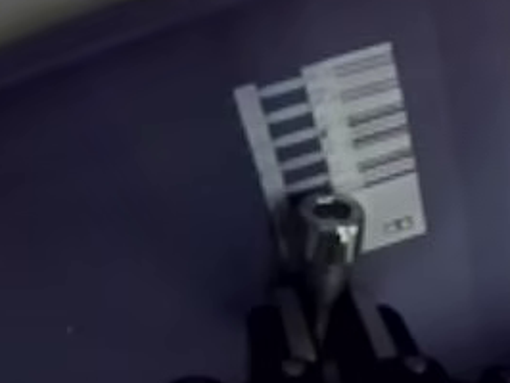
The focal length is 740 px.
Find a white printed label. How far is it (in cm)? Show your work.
Pixel: (324, 117)
Opposite edges: (260, 177), (410, 137)
Span in the image = √((410 − 260)² + (177 − 137)²) = 155 px
Actual span ≈ 3.6 cm
Depth = focal length × actual span ÷ span in the image = 740 × 3.6 ÷ 155 = 17.2 cm
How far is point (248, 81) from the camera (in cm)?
15.3
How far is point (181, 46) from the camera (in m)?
0.148
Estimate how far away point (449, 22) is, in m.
0.148
